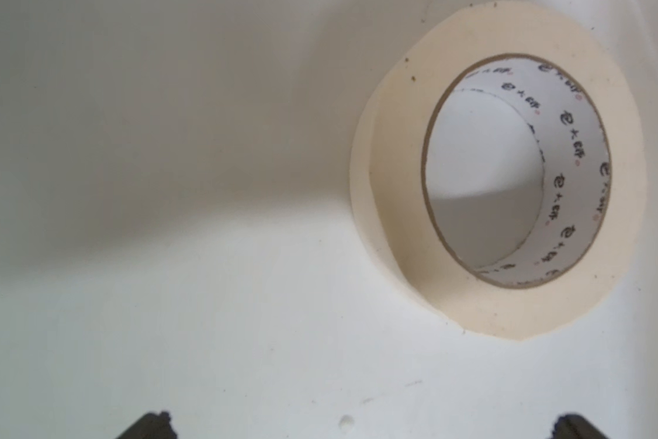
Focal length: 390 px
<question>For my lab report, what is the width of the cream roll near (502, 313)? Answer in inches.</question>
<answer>Approximately 5in.</answer>
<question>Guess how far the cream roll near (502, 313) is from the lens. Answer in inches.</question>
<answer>Approximately 6in.</answer>
